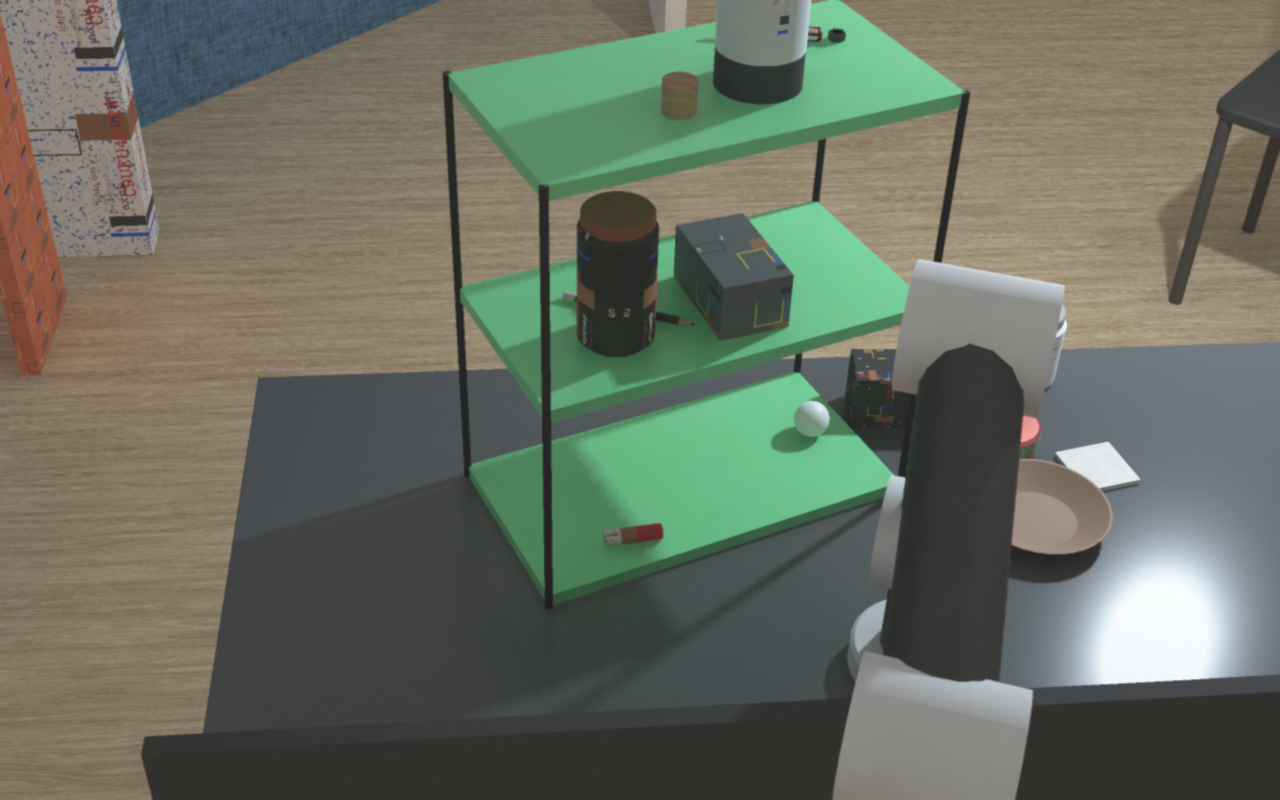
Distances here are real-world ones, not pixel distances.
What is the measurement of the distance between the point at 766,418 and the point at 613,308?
1.416 ft

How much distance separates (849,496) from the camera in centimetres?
183.9

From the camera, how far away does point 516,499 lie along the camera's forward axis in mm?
1820

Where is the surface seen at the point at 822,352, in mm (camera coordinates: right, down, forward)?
(364, -95, 3178)

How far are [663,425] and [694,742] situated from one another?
0.599 metres

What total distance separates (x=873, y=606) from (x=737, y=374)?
0.463 metres

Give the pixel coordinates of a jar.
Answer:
[617, 273]

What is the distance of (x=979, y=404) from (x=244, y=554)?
903 millimetres

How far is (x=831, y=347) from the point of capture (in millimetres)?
3192

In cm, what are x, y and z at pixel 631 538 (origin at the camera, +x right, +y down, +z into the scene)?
(-0.9, 15.3, 175.6)

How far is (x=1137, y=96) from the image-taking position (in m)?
4.094

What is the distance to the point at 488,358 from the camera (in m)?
3.133

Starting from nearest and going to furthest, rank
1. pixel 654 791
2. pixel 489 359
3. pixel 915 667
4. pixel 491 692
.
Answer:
pixel 915 667 < pixel 654 791 < pixel 491 692 < pixel 489 359

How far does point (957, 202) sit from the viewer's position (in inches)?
143.77

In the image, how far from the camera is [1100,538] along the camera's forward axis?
1781 millimetres

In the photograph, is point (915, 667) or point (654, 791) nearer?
point (915, 667)

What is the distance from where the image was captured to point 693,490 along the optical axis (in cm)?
184.0

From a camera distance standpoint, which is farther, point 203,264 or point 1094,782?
point 203,264

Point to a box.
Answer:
(732, 276)
